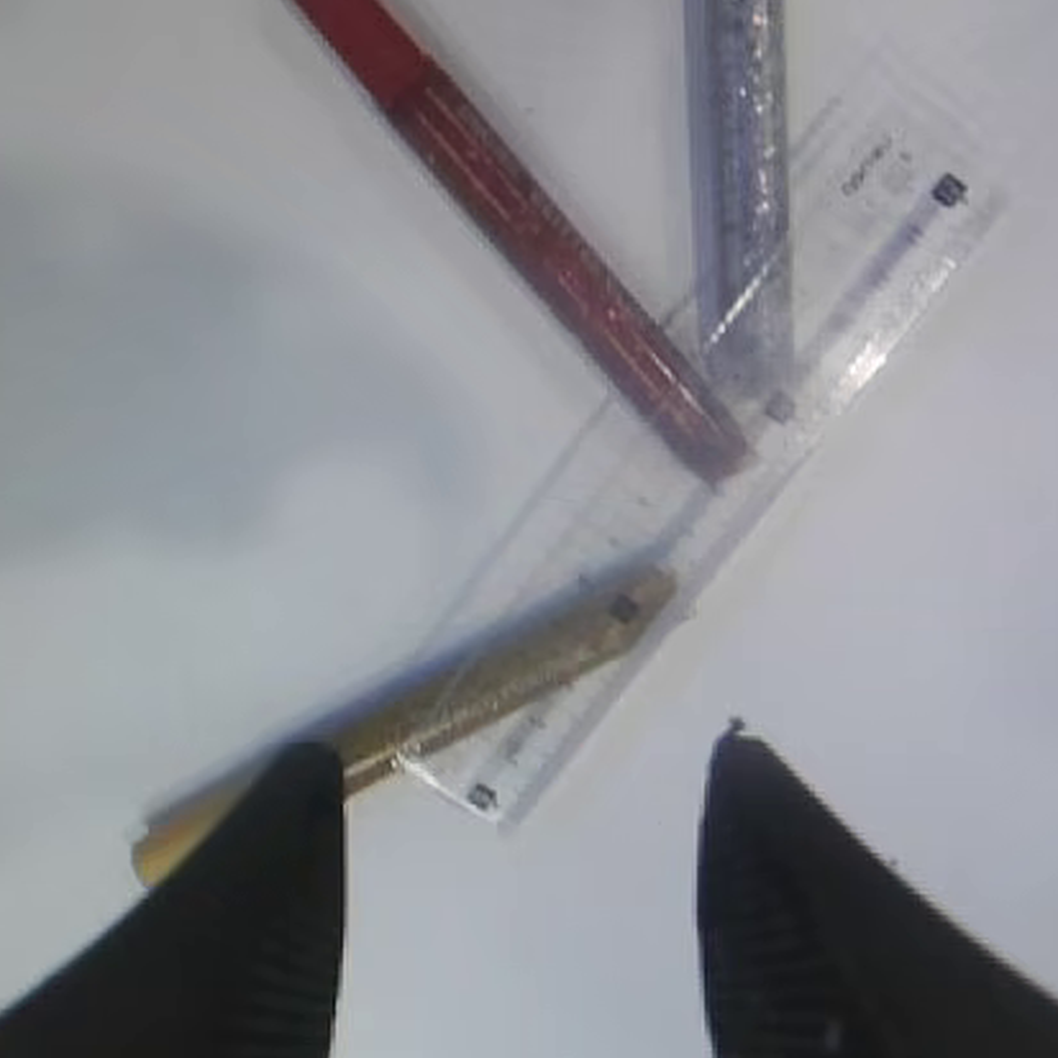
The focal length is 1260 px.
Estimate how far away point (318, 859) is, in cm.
10.4
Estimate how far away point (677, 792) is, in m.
0.272
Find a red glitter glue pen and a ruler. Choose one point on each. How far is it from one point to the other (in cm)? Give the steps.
Red glitter glue pen: pixel (431, 113), depth ≈ 23.0 cm
Ruler: pixel (892, 193), depth ≈ 23.8 cm
Gap in the image plane ≈ 8.7 cm
Depth gap = 23.8 − 23.0 = 0.8 cm
Distance = √(gap in the image plane² + depth gap²) = √(8.7² + 0.8²) = 8.7 cm
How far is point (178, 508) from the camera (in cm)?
25.8
